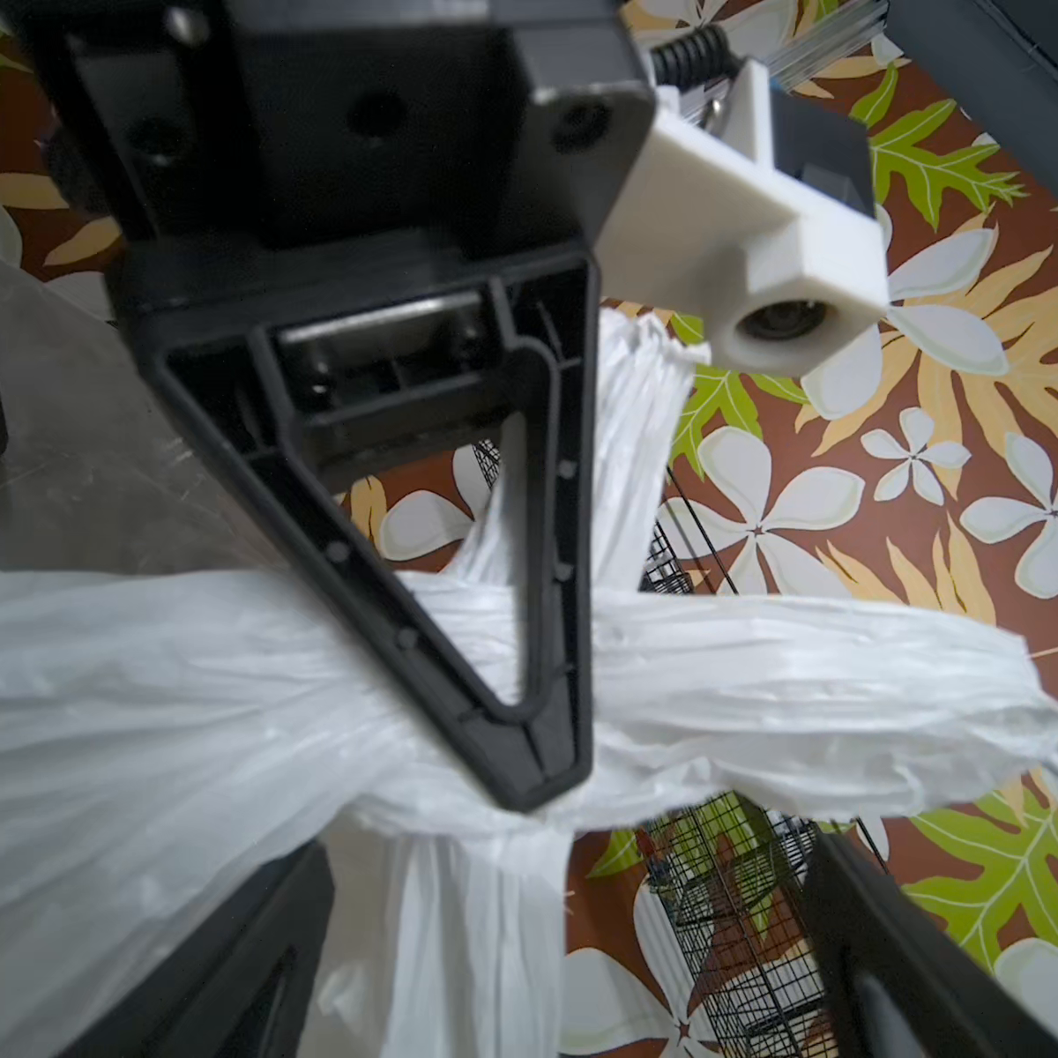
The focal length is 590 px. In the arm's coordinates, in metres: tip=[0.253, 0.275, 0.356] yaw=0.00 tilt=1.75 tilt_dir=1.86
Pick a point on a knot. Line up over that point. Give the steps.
Knot: at (419, 807)
Where the gripper would land: (569, 866)
Error right in the image: about -0.023 m
Error up in the image: about -0.005 m, after correcting for the viewing angle (in raw pixels, the point is above the landing spot)
Image right, in the arm's axes = (cos(yaw), sin(yaw)) = (cos(0.00), sin(0.00)) = (1.000, 0.000)
Image up, in the arm's axes = (-sin(yaw), cos(yaw)) = (0.000, 1.000)
Move = error right * image right + error up * image up = -0.023 * (1.000, 0.000) + (-0.005) * (0.000, 1.000) = (-0.023, -0.005) m
Target = tip + move = (0.253, 0.275) + (-0.023, -0.005) = (0.230, 0.270) m
Length of the move = sqrt((-0.023)^2 + (-0.005)^2) = 0.024 m
Lined up to begin with (within 0.02 m)? 0.024 >= 0.02, so no
